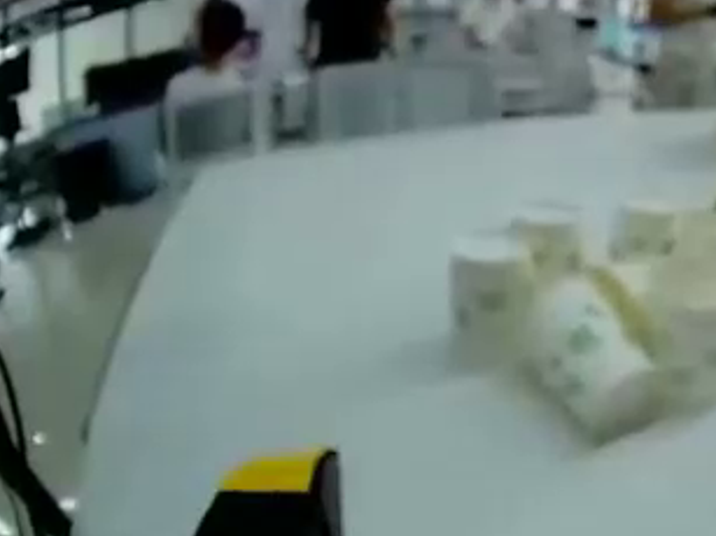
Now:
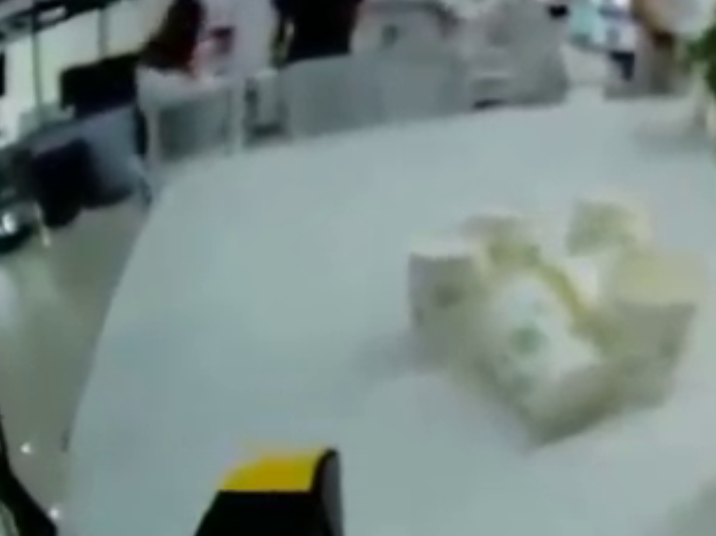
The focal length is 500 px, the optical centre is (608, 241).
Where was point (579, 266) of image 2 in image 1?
[626, 273]
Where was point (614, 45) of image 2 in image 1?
[641, 58]
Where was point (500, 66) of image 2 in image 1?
[527, 76]
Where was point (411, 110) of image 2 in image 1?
[443, 117]
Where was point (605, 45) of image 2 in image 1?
[632, 58]
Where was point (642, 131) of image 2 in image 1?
[674, 142]
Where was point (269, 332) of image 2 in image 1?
[303, 331]
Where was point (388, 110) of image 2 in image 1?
[419, 116]
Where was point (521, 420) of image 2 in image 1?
[569, 424]
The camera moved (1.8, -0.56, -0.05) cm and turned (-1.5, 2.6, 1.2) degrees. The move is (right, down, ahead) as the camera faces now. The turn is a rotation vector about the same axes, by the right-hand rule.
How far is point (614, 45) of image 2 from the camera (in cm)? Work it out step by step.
In image 1: (641, 58)
Lens distortion: too large to triangulate
Depth ≈ 528.3 cm
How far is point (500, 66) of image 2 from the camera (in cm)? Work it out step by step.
In image 1: (527, 76)
Lens distortion: too large to triangulate
Depth ≈ 256.6 cm
